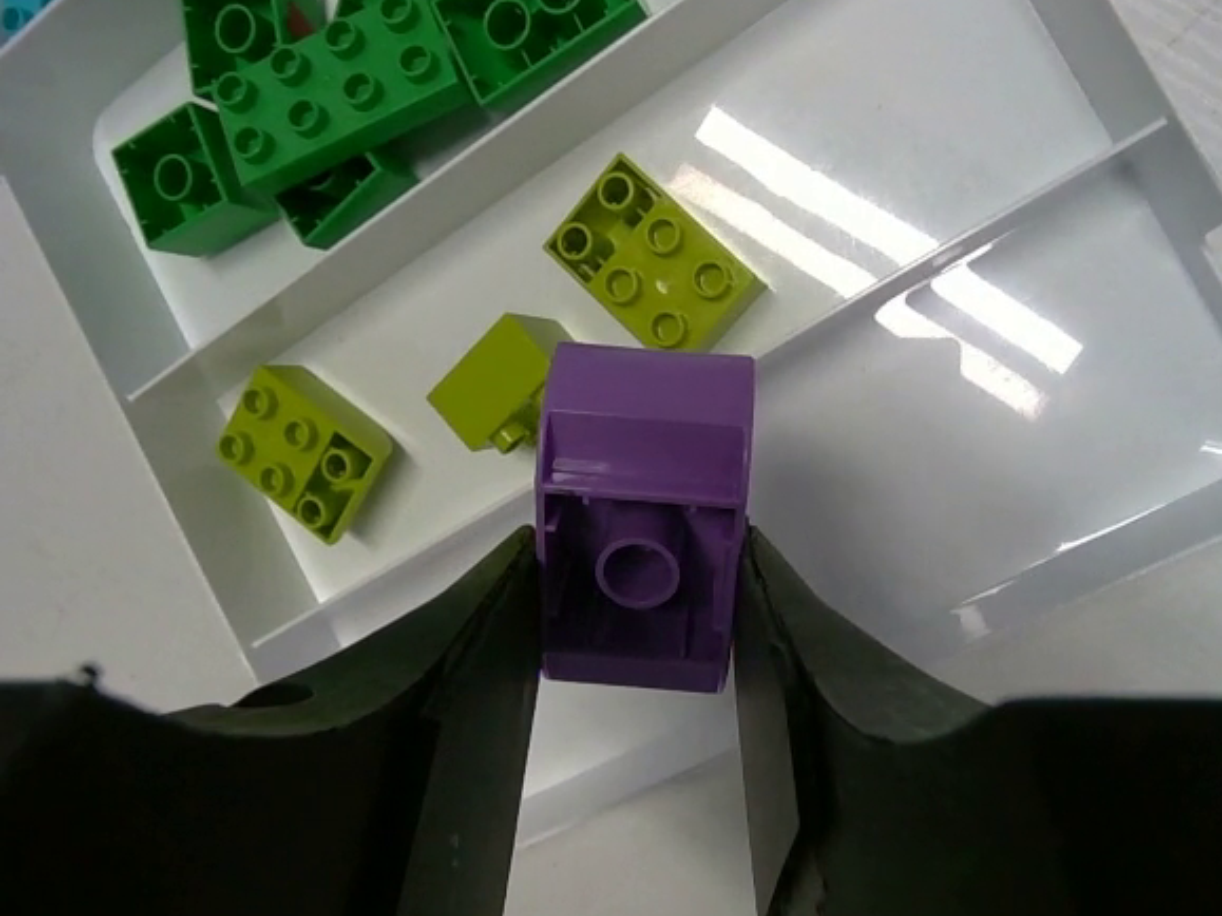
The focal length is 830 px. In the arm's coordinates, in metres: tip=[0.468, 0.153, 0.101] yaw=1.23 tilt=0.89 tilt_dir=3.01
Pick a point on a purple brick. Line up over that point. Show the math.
Purple brick: pixel (644, 429)
Spot straight below the gripper: (641, 545)
Error right in the image ~ 0.005 m
Error up in the image ~ 0.021 m
Image right, in the arm's axes = (cos(yaw), sin(yaw)) = (cos(1.23), sin(1.23)) = (0.334, 0.942)
Image up, in the arm's axes = (-sin(yaw), cos(yaw)) = (-0.942, 0.334)
Move = error right * image right + error up * image up = 0.005 * (0.334, 0.942) + 0.021 * (-0.942, 0.334) = (-0.018, 0.012) m
Goal = tip + move = (0.468, 0.153) + (-0.018, 0.012) = (0.450, 0.165) m
Length of the move = sqrt((-0.018)**2 + 0.012**2) = 0.022 m
Lined up before the move (within 0.02 m)? 0.022 >= 0.02, so no
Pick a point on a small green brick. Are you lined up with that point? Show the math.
Small green brick: pixel (490, 397)
Spot straight below the gripper: (641, 545)
Error right in the image ~ -0.054 m
Error up in the image ~ 0.029 m
Image right, in the arm's axes = (cos(yaw), sin(yaw)) = (cos(1.23), sin(1.23)) = (0.334, 0.942)
Image up, in the arm's axes = (-sin(yaw), cos(yaw)) = (-0.942, 0.334)
Move = error right * image right + error up * image up = -0.054 * (0.334, 0.942) + 0.029 * (-0.942, 0.334) = (-0.045, -0.041) m
Goal = tip + move = (0.468, 0.153) + (-0.045, -0.041) = (0.423, 0.112) m
Length of the move = sqrt((-0.045)**2 + (-0.041)**2) = 0.061 m
Lined up (within 0.02 m)? 0.061 >= 0.02, so no
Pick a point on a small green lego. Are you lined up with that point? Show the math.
Small green lego: pixel (326, 207)
Spot straight below the gripper: (641, 545)
Error right in the image ~ -0.111 m
Error up in the image ~ 0.084 m
Image right, in the arm's axes = (cos(yaw), sin(yaw)) = (cos(1.23), sin(1.23)) = (0.334, 0.942)
Image up, in the arm's axes = (-sin(yaw), cos(yaw)) = (-0.942, 0.334)
Move = error right * image right + error up * image up = -0.111 * (0.334, 0.942) + 0.084 * (-0.942, 0.334) = (-0.116, -0.077) m
Goal = tip + move = (0.468, 0.153) + (-0.116, -0.077) = (0.352, 0.076) m
Length of the move = sqrt((-0.116)**2 + (-0.077)**2) = 0.139 m
Lined up (within 0.02 m)? 0.139 >= 0.02, so no
